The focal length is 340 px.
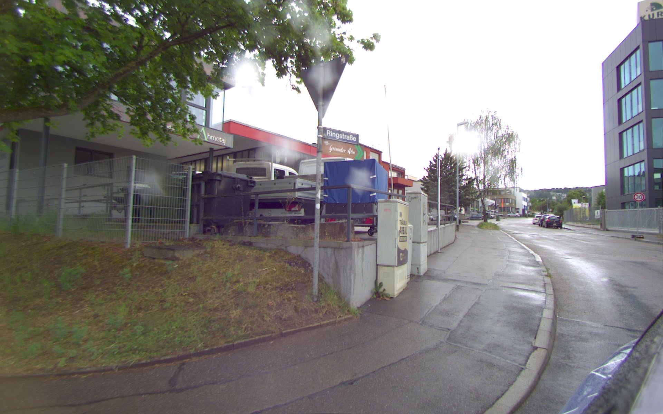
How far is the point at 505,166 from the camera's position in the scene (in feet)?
127

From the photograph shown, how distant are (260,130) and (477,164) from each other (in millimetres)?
28590

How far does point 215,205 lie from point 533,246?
14389 millimetres

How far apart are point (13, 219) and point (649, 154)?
49.6 m

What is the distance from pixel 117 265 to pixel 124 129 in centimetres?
467

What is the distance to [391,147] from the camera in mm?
20024

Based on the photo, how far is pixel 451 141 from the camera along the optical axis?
4238 centimetres

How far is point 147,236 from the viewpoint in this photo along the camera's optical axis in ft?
22.9

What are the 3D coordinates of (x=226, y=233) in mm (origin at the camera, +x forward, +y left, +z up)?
(6448, 1893, -545)

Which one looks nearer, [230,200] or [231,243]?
[231,243]

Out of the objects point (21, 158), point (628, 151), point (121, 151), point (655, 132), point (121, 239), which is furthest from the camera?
point (628, 151)

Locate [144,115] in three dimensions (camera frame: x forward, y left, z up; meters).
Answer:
(7.61, 4.06, 1.88)

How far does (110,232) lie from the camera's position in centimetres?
748

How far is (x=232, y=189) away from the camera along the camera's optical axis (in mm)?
6864

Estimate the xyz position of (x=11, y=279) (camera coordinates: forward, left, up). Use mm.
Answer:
(5390, 4967, -1166)

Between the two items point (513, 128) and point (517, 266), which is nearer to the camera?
point (517, 266)

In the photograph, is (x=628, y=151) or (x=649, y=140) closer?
(x=649, y=140)

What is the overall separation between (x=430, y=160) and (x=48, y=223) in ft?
127

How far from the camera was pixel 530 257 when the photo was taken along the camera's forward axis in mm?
10558

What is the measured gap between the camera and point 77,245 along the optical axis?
620cm

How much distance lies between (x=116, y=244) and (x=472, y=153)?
140 feet

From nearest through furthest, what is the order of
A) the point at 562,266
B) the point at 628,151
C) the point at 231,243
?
the point at 231,243, the point at 562,266, the point at 628,151

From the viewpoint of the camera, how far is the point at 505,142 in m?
39.5
